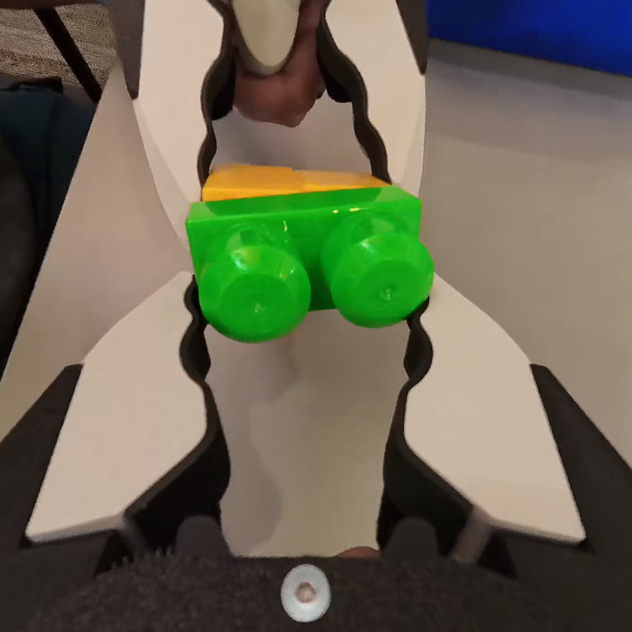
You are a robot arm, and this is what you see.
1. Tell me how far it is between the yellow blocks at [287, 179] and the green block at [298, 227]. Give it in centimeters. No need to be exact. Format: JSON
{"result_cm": 3}
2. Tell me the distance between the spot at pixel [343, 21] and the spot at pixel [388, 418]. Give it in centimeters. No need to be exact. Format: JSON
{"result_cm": 21}
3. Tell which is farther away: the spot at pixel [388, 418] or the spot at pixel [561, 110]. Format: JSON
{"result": "spot at pixel [561, 110]"}
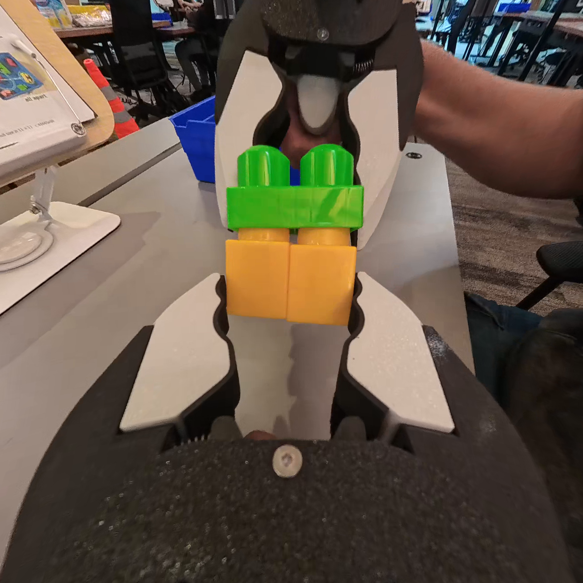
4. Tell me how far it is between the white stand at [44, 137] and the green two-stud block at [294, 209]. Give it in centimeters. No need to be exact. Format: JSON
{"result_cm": 30}
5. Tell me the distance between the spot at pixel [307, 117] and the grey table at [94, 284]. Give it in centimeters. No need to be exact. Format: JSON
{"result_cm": 31}
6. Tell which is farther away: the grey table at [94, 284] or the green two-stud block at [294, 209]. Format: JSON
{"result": "grey table"}
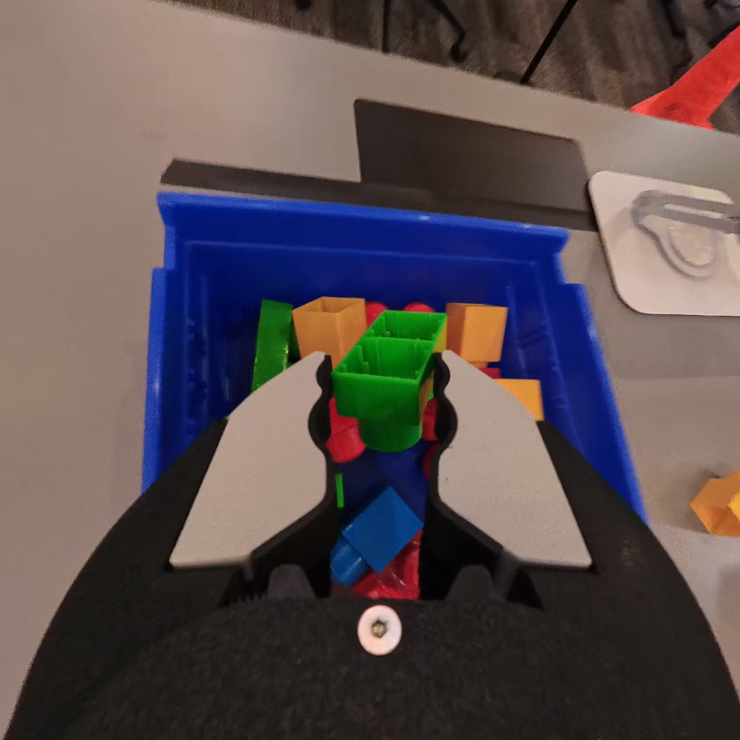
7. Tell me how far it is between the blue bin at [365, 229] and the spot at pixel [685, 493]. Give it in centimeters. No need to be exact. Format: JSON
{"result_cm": 35}
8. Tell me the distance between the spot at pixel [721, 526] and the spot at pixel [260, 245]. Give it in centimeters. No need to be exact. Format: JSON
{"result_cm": 41}
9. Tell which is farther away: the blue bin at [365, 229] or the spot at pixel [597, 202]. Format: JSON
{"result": "spot at pixel [597, 202]"}
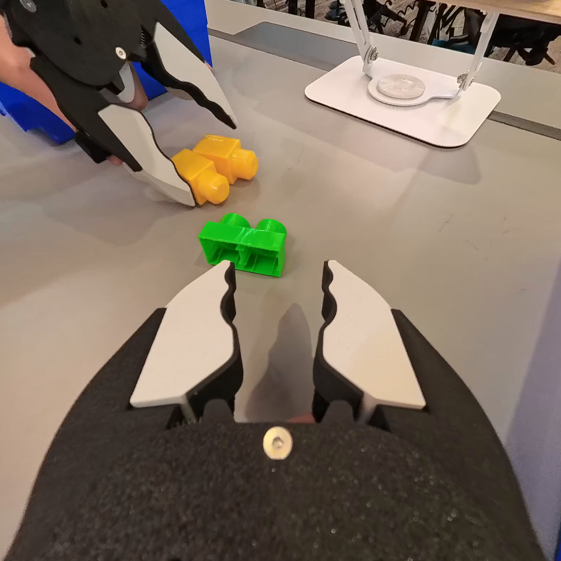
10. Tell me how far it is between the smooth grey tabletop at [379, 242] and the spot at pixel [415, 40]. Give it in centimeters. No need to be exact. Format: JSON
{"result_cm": 259}
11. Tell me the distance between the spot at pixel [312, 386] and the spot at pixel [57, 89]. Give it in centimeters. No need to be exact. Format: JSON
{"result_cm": 24}
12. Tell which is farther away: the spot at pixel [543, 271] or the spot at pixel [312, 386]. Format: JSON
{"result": "spot at pixel [543, 271]"}
